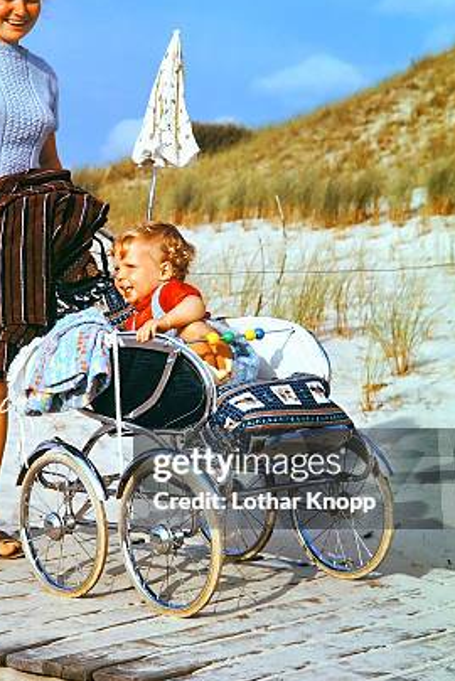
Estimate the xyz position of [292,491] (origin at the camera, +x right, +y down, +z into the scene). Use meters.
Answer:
(0.21, 0.48, 5.18)

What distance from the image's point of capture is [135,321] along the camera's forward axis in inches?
208

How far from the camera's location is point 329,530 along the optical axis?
5.71m

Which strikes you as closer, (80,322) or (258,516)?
(80,322)

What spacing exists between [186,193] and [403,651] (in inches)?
493

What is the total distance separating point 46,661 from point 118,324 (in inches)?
51.9

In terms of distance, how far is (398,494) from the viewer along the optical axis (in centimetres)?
742

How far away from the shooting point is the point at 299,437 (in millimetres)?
4932

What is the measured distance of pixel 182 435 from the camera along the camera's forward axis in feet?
16.9

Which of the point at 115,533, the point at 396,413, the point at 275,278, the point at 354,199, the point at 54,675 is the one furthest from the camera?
the point at 354,199

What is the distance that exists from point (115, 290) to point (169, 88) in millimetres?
1019

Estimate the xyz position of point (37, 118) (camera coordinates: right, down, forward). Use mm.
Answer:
(-659, -770, 5584)

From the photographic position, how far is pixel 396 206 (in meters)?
14.3

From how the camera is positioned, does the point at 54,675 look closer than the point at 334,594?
Yes

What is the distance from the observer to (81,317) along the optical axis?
5054 millimetres

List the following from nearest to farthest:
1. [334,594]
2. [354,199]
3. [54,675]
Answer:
[54,675] < [334,594] < [354,199]

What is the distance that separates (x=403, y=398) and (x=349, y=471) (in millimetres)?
3735

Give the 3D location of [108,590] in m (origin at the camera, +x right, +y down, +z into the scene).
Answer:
(-0.38, 0.81, 5.22)

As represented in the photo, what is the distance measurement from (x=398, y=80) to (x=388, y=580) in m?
25.3

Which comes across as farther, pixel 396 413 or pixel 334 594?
pixel 396 413

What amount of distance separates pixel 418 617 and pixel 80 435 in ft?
14.0

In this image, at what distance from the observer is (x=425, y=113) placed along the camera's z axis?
89.2ft

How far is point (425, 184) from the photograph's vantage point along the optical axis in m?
14.9
